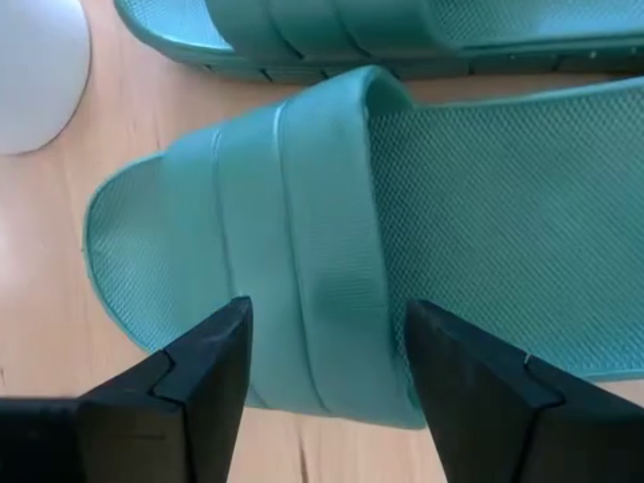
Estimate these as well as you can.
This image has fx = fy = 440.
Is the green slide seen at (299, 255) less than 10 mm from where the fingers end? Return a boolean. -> False
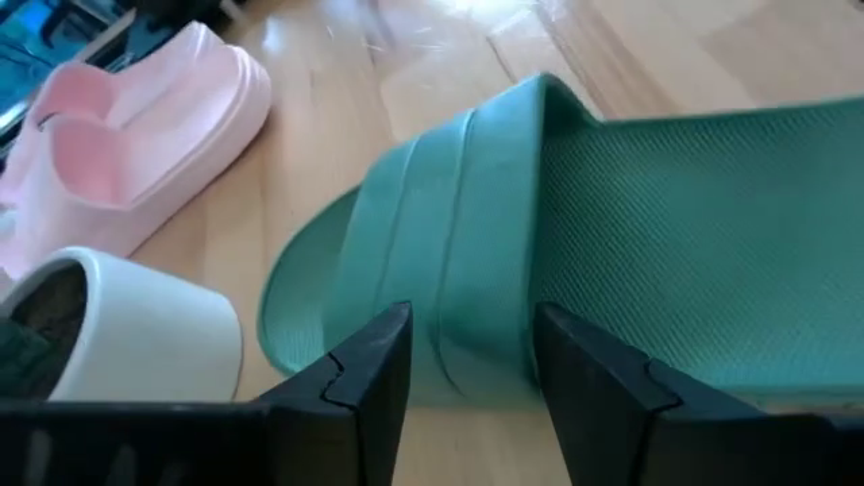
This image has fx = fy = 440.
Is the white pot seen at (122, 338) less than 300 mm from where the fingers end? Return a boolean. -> True
